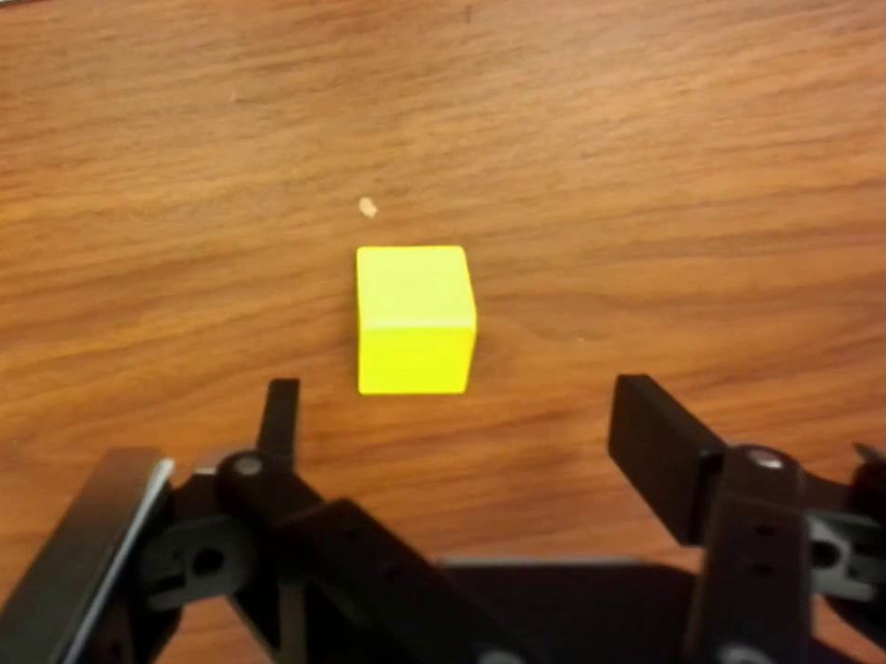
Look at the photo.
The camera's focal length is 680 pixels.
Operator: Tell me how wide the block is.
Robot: 29 mm
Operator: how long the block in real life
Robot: 41 mm
